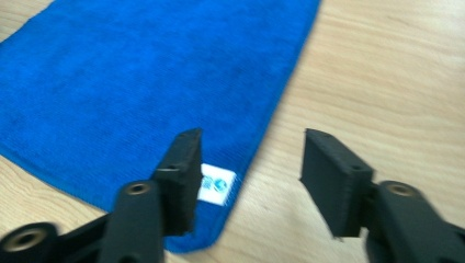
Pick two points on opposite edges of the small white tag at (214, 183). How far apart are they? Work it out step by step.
Actual span: about 2.2 cm
Edge pixels: (210, 201), (219, 167)
Span in the image = sqrt((219 - 210)^2 + (201 - 167)^2) = 35 px
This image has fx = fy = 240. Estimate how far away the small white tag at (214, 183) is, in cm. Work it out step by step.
Distance = focal length * actual span / span in the image = 240 * 2.2 / 35 = 15.1 cm
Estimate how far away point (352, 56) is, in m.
0.19
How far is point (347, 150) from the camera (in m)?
0.08
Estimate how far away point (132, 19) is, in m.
0.25
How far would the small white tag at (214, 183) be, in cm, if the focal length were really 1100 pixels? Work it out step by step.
Distance = focal length * actual span / span in the image = 1100 * 2.2 / 35 = 69.1 cm
